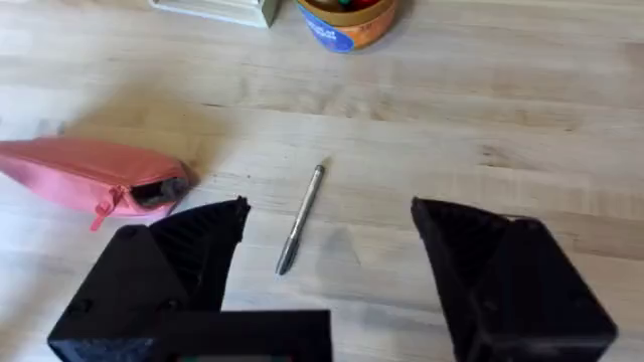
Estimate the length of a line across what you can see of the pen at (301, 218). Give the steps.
Actual size ≈ 15.0 cm
Edges: (281, 274), (323, 160)
Size in pixels = √((323 − 281)² + (274 − 160)²) = 121 px
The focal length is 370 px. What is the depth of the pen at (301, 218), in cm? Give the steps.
Depth = focal length × actual size ÷ size in pixels = 370 × 15.0 ÷ 121 = 45.9 cm
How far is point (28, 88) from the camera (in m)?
0.536
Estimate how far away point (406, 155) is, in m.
0.463
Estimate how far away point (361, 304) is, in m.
0.430
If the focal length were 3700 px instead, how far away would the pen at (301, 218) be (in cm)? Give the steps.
Depth = focal length × actual size ÷ size in pixels = 3700 × 15.0 ÷ 121 = 458.7 cm
